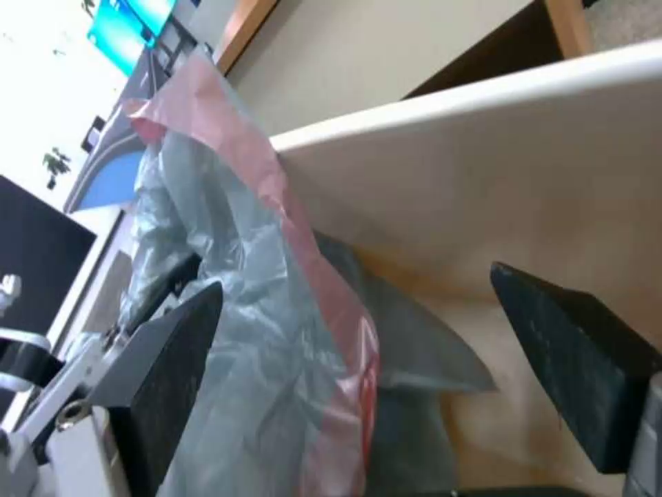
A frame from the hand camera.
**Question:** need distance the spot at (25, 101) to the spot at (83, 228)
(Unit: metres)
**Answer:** Looks like 1.46 metres.

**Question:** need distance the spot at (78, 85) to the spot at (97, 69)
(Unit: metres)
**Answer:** Looks like 0.32 metres.

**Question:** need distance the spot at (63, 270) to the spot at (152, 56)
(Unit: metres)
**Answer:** Looks like 2.83 metres.

